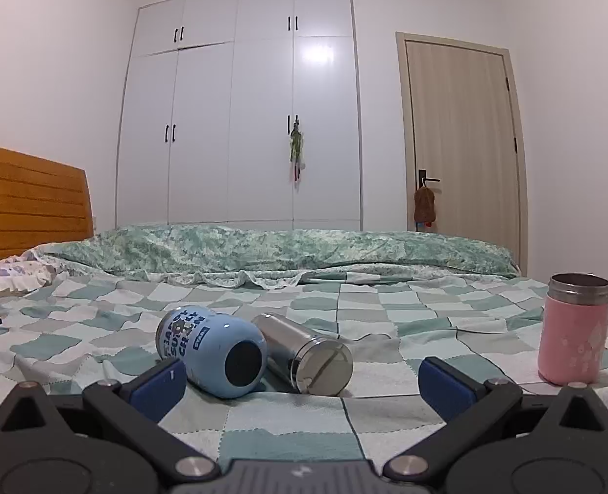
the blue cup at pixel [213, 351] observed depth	12.2 inches.
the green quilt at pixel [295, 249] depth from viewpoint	46.3 inches.
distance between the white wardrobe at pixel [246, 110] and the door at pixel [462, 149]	57.0 inches.
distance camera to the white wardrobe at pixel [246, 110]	90.2 inches.
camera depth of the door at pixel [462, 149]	87.8 inches.
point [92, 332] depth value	20.3 inches.
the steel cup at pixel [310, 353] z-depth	12.5 inches.
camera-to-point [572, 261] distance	68.6 inches.
